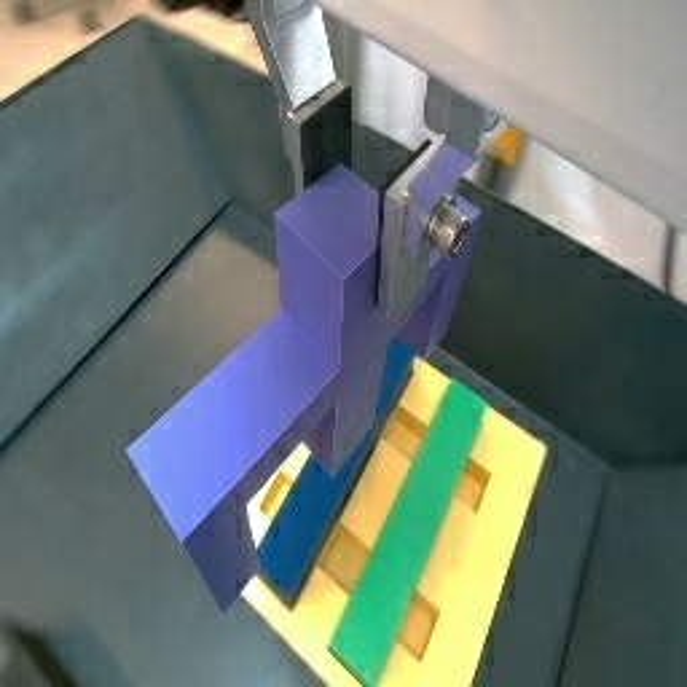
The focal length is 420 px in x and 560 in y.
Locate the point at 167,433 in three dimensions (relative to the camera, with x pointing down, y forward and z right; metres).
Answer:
(0.022, 0.138, -0.056)

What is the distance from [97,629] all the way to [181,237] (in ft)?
1.140

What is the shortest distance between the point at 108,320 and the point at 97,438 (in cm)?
11.0

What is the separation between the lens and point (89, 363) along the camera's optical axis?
0.482 meters

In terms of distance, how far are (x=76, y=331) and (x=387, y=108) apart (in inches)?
17.11

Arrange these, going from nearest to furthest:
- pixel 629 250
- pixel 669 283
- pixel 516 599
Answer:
1. pixel 669 283
2. pixel 516 599
3. pixel 629 250

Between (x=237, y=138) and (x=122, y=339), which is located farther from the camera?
(x=237, y=138)

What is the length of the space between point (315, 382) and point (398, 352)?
0.255 m

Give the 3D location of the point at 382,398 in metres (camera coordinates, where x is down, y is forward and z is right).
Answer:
(0.038, 0.377, 0.042)

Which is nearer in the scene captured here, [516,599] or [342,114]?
[342,114]

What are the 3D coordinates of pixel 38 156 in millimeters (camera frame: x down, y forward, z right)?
(-154, 458, -328)

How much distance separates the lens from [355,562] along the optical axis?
367mm

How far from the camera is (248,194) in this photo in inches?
22.56

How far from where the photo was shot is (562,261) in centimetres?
38.1

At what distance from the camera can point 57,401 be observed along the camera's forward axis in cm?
46.1

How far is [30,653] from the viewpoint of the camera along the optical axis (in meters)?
0.326

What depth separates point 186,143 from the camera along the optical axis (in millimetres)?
558

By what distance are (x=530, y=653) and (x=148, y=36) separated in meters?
0.666

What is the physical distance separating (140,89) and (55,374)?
0.931 ft

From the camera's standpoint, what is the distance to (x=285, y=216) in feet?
0.464

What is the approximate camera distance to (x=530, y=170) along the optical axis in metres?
0.487

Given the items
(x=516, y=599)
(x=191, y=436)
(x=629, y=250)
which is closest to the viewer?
(x=191, y=436)

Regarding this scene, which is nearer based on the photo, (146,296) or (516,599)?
(516,599)
